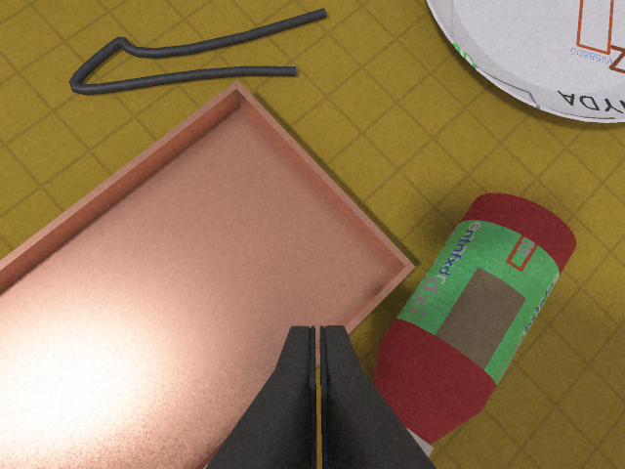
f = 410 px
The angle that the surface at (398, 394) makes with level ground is 44°.
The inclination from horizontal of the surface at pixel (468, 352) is 3°.
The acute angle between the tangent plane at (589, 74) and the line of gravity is 90°.
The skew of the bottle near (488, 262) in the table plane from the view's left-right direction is 54°.
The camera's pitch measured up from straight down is 13°.
